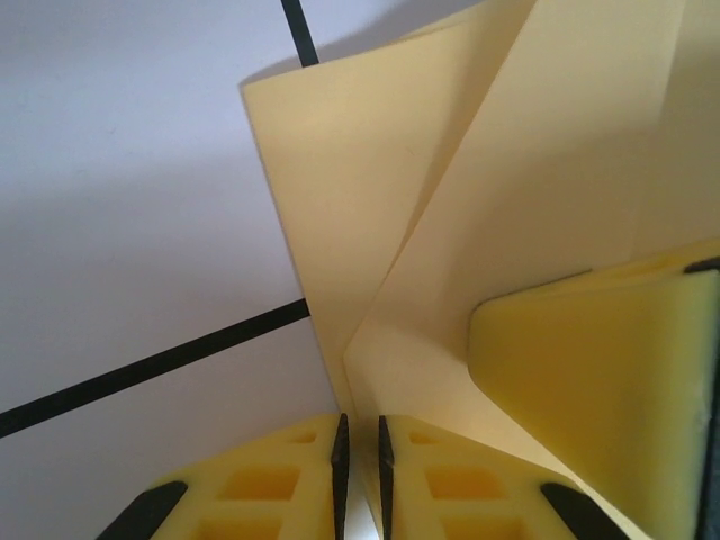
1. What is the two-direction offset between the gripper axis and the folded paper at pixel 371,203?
0.1 in to the right; 1.7 in up
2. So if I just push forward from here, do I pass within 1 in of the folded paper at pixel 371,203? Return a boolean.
false
